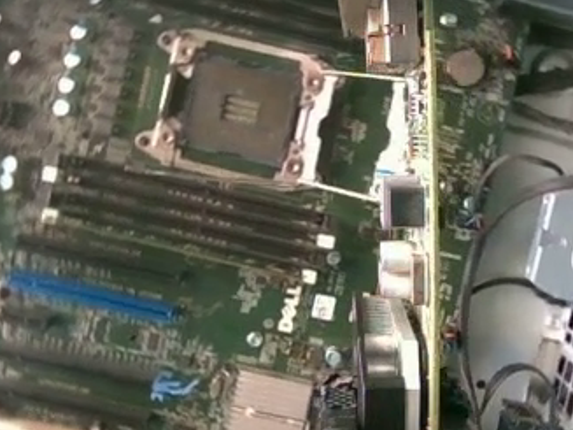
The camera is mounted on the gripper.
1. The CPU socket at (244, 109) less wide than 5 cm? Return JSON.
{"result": false}
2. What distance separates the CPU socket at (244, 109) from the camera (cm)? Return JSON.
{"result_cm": 37.4}
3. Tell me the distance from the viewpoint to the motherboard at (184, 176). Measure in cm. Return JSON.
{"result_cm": 37.4}
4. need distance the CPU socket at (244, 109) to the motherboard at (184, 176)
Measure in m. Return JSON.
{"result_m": 0.048}
